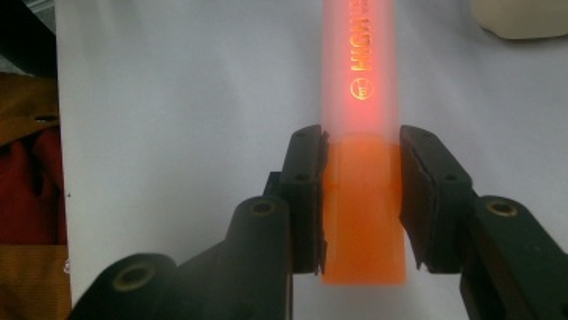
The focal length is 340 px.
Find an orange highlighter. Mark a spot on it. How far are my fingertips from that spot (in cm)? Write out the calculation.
Where the fingertips would meet: pixel (357, 152), depth ≈ 11.2 cm
Orange highlighter: pixel (364, 234), depth ≈ 7.9 cm
Forward = object depth − fingertip depth = 7.9 − 11.2 = -3.3 cm
Right of the fingertips ≈ -0.1 cm
Down from the fingertips ≈ 1.7 cm
Distance = √(forward² + right² + down²) = √((-3.3)² + (-0.1)² + 1.7²) = 3.7 cm
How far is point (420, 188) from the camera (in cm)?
7.5
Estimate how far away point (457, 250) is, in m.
0.071
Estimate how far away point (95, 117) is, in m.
0.186
